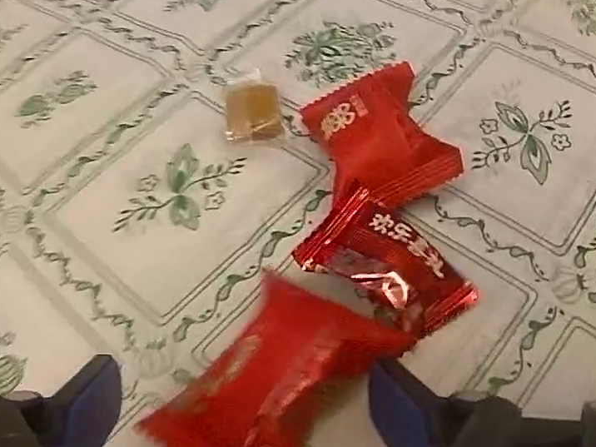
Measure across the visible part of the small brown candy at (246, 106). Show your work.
Physical size ≈ 2.2 cm
Opposite edges: (224, 110), (280, 102)
Apparent size = √((280 - 224)² + (110 - 102)²) = 57 px
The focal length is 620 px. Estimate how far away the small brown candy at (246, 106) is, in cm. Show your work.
Depth = focal length · physical size / apparent size = 620 · 2.2 / 57 = 23.9 cm
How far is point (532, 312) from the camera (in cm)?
17.8
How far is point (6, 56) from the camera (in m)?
0.31
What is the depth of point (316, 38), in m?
0.27
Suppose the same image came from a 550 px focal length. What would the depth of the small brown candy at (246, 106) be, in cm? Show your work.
Depth = focal length · physical size / apparent size = 550 · 2.2 / 57 = 21.2 cm
